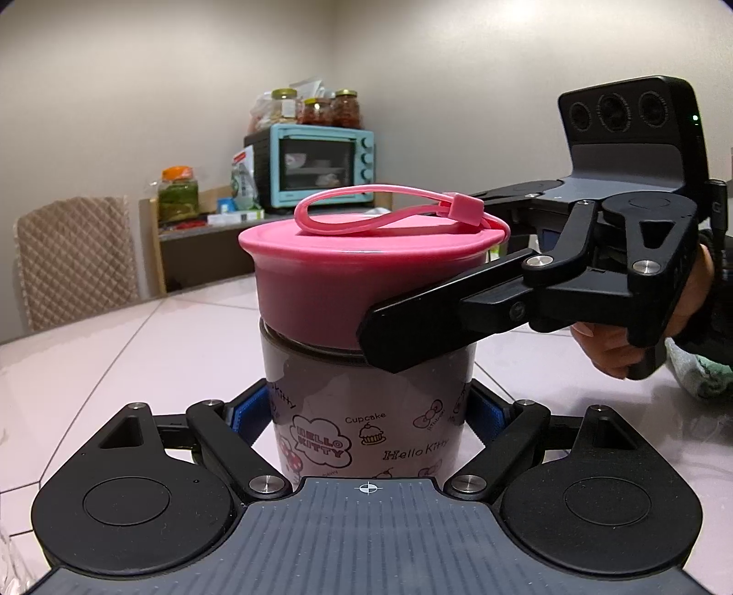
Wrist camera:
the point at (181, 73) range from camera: 92.3 cm
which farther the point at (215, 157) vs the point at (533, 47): The point at (215, 157)
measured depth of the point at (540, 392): 25.3 cm
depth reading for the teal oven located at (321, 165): 118.0 cm
